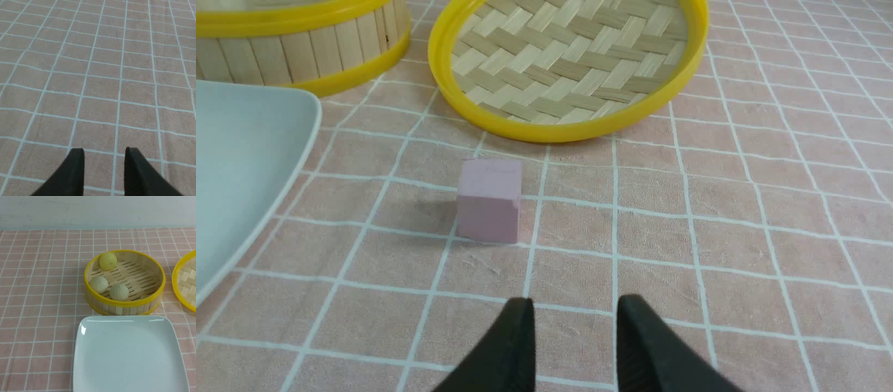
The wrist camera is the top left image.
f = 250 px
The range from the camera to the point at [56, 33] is 0.40 m.
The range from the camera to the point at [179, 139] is 0.27 m.
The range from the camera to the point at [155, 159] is 0.25 m.
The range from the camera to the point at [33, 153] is 0.24 m.
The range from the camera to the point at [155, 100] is 0.31 m.
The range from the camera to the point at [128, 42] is 0.41 m.
